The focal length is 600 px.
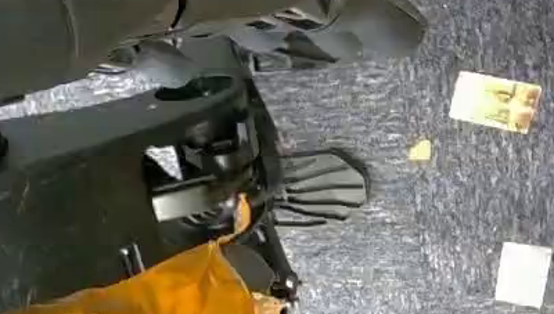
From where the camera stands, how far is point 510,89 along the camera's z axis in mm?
604

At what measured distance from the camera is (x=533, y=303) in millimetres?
686

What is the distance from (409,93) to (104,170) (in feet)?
1.44

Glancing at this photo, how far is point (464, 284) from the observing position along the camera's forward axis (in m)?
0.70

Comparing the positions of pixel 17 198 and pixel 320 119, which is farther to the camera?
pixel 320 119

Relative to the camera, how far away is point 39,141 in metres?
0.26

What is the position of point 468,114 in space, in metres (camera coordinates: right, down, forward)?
(0.199, -0.044, 0.625)

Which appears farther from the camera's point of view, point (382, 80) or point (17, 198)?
point (382, 80)

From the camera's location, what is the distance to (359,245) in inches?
28.66

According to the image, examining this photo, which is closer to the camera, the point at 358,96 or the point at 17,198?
the point at 17,198

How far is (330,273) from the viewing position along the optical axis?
75.7cm

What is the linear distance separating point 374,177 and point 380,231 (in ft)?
0.23

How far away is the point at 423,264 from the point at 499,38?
0.28 meters

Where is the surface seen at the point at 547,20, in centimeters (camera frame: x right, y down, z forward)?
(25.3, -12.8, 56.9)

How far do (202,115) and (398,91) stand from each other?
0.39m

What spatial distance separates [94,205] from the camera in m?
0.26

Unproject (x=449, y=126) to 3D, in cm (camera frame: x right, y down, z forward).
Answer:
(18.2, -3.1, 63.7)

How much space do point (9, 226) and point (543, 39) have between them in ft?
1.70

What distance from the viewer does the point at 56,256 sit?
24.8 centimetres

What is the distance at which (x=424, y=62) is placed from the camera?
621 mm

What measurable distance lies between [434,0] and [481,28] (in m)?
0.05
